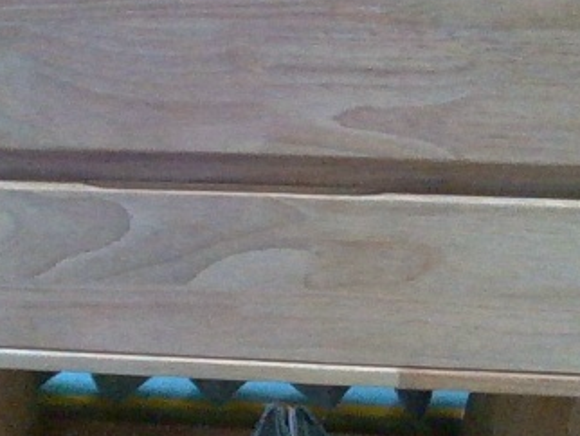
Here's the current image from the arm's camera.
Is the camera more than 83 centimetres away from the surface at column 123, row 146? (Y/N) N
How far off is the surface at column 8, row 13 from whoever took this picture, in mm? Around 385 millimetres.
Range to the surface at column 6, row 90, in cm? Its depth is about 41 centimetres.
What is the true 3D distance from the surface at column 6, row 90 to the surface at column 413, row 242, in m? The distance is about 0.26 metres.
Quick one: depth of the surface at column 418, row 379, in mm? Its depth is about 509 millimetres.
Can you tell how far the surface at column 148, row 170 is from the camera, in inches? It's 17 inches away.
